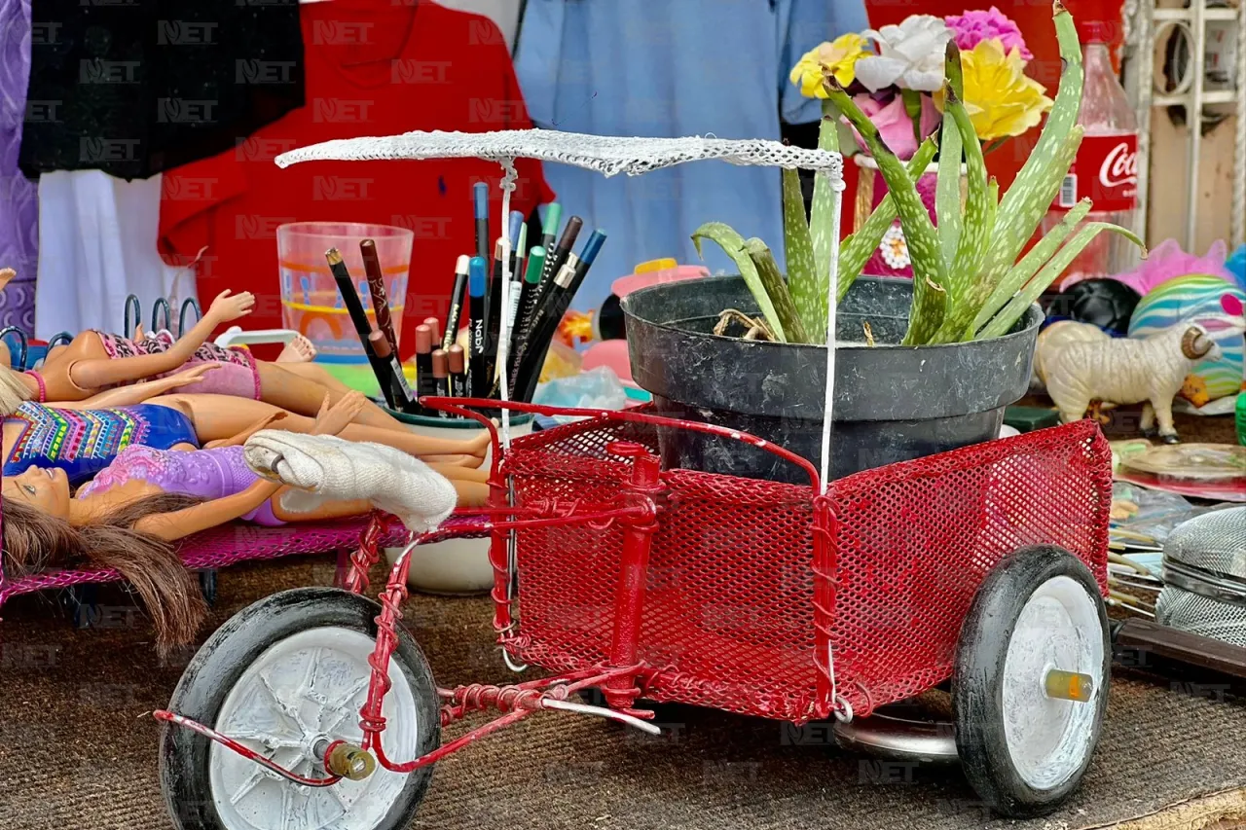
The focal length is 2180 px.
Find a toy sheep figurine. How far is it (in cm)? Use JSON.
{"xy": [1128, 374], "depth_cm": 163.5}
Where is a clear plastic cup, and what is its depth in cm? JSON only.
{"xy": [321, 289], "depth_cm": 145.3}
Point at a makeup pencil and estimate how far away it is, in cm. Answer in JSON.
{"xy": [553, 315], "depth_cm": 128.2}
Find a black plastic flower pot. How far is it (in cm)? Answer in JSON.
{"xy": [795, 381], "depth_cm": 104.5}
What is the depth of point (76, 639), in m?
1.261
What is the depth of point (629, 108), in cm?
168.4
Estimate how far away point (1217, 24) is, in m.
2.000
